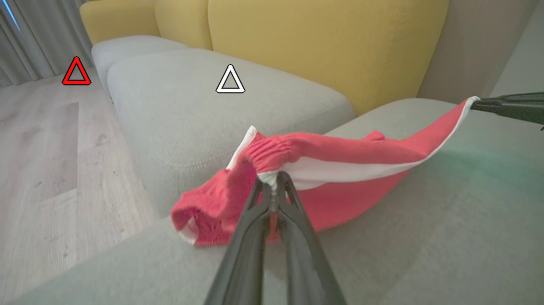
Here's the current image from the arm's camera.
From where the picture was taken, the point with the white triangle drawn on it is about 25.4 inches away.
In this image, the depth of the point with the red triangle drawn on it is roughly 92.2 inches.
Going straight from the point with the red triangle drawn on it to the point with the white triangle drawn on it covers 113.8 inches.
